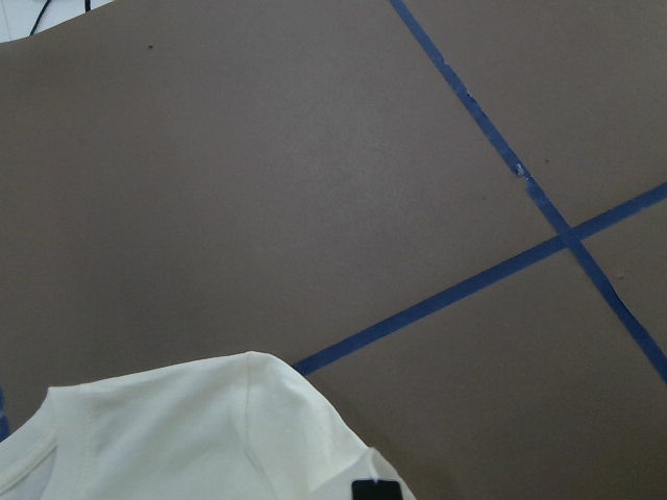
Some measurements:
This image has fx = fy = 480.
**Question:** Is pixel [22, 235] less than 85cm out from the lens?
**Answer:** Yes

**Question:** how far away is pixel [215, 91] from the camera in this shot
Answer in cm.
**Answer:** Around 41.0cm

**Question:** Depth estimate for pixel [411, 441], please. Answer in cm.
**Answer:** Around 28.8cm

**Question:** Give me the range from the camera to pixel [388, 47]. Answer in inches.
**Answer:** Around 16.0in

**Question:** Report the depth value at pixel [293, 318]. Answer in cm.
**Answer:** Around 32.6cm

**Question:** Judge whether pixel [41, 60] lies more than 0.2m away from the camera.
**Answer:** Yes

